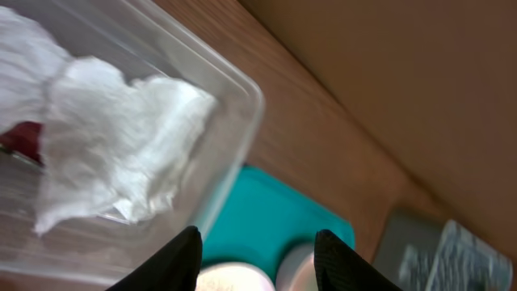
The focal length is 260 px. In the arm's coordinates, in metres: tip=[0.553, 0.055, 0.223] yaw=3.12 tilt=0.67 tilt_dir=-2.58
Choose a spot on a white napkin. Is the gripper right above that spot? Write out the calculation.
White napkin: at (123, 130)
Spot straight below the gripper: (145, 160)
Gap right in the picture ~ -0.020 m
Gap up in the picture ~ 0.031 m
Picture right, in the arm's axes = (cos(yaw), sin(yaw)) = (cos(3.12), sin(3.12)) = (-1.000, 0.022)
Picture up, in the arm's axes = (-sin(yaw), cos(yaw)) = (-0.022, -1.000)
Move = gap right * picture right + gap up * picture up = -0.020 * (-1.000, 0.022) + 0.031 * (-0.022, -1.000) = (0.019, -0.031) m
Target = tip + move = (0.553, 0.055) + (0.019, -0.031) = (0.572, 0.024) m
Distance to move = sqrt(0.019**2 + (-0.031)**2) = 0.036 m
Lined up (within 0.02 m)? 0.036 >= 0.02, so no
